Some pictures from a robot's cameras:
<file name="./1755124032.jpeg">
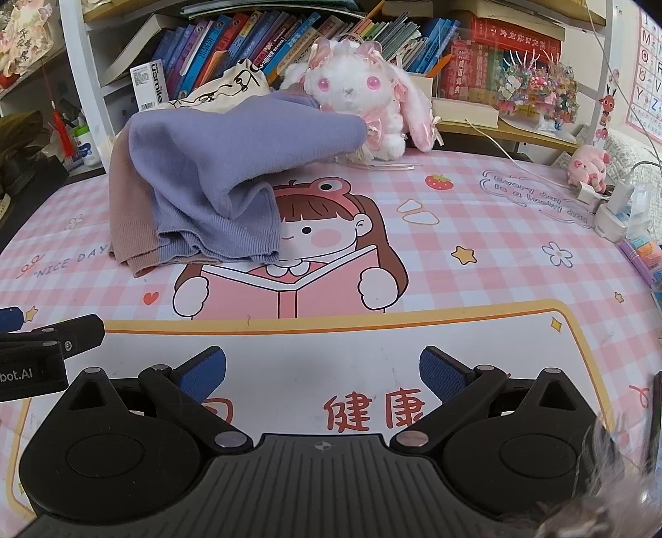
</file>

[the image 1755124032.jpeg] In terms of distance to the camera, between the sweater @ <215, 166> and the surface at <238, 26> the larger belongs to the surface at <238, 26>.
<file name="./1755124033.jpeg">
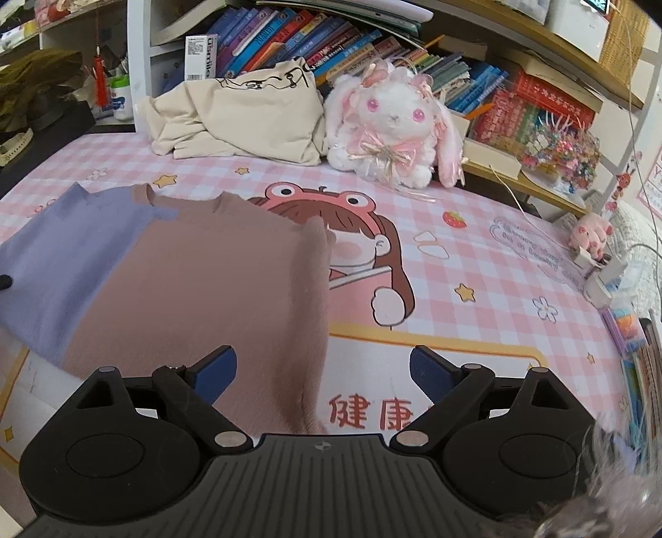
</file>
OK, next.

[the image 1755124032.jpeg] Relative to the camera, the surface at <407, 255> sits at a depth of 0.273 m.
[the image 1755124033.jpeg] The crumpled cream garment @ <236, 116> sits 0.424 m from the camera.
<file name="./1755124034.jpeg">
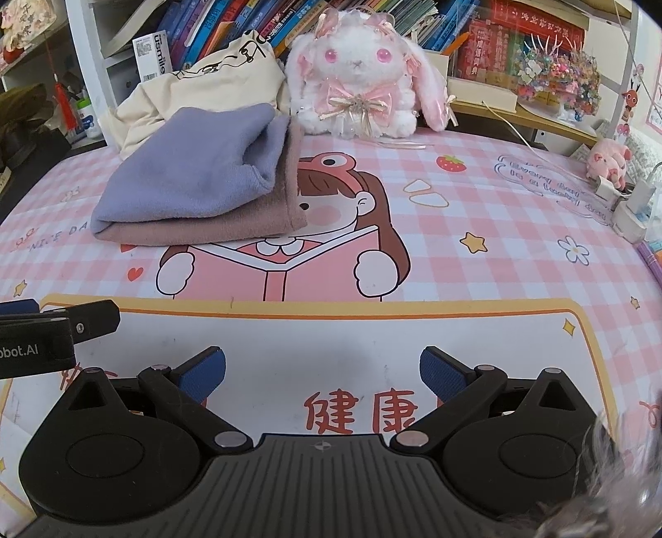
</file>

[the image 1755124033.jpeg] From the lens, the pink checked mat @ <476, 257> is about 0.348 m away.
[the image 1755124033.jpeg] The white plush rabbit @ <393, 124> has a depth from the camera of 0.362 m.
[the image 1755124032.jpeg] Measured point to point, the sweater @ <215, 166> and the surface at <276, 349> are 0.162 m apart.
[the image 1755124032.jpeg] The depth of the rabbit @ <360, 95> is 0.332 m.
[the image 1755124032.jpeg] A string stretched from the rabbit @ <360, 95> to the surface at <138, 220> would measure 0.298 m.
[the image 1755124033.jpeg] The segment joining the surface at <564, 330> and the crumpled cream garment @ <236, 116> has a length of 0.550 m.
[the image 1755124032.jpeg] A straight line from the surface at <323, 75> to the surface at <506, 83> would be 0.333 m long.
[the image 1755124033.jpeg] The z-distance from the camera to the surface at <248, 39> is 0.415 m.
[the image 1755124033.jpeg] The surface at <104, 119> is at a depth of 0.526 m.
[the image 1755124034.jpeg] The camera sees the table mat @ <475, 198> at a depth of 0.283 m.
